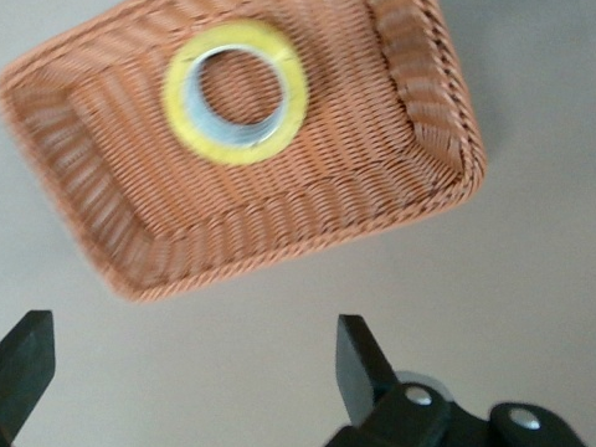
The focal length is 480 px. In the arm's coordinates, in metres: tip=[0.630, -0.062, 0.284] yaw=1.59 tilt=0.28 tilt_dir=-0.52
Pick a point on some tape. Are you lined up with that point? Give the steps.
Tape: at (216, 139)
Spot straight below the gripper: (257, 136)
Gap right in the picture ≈ -0.035 m
Gap up in the picture ≈ -0.003 m
Picture right, in the arm's axes = (cos(yaw), sin(yaw)) = (cos(1.59), sin(1.59)) = (-0.019, 1.000)
Picture up, in the arm's axes = (-sin(yaw), cos(yaw)) = (-1.000, -0.019)
Move = gap right · picture right + gap up · picture up = -0.035 · (-0.019, 1.000) + (-0.003) · (-1.000, -0.019) = (0.004, -0.035) m
Target = tip + move = (0.630, -0.062) + (0.004, -0.035) = (0.634, -0.097) m
Length of the move = √(0.004² + (-0.035)²) = 0.035 m
Lined up (within 0.02 m)? 0.035 ≥ 0.02, so no
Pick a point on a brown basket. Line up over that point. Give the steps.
Brown basket: at (385, 153)
Spot straight below the gripper: (257, 136)
Gap right in the picture ≈ 0.109 m
Gap up in the picture ≈ -0.027 m
Picture right, in the arm's axes = (cos(yaw), sin(yaw)) = (cos(1.59), sin(1.59)) = (-0.019, 1.000)
Picture up, in the arm's axes = (-sin(yaw), cos(yaw)) = (-1.000, -0.019)
Move = gap right · picture right + gap up · picture up = 0.109 · (-0.019, 1.000) + (-0.027) · (-1.000, -0.019) = (0.025, 0.110) m
Target = tip + move = (0.630, -0.062) + (0.025, 0.110) = (0.655, 0.048) m
Length of the move = √(0.025² + 0.110²) = 0.113 m
Lined up before moving (within 0.02 m)? 0.113 ≥ 0.02, so no
